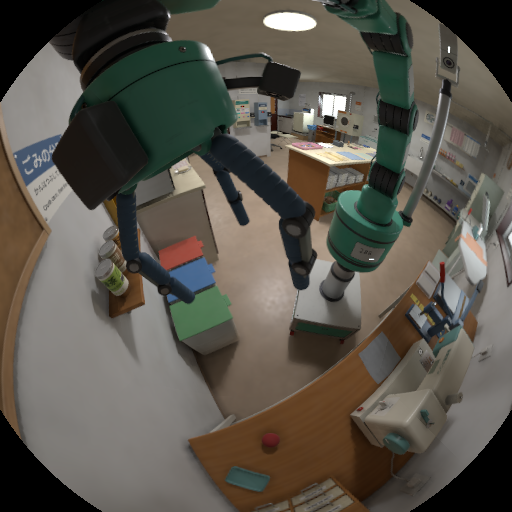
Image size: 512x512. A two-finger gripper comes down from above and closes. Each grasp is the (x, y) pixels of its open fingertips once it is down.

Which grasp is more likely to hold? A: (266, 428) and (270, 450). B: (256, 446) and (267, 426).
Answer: A

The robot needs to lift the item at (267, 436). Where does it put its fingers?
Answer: [[259, 440], [282, 437]]

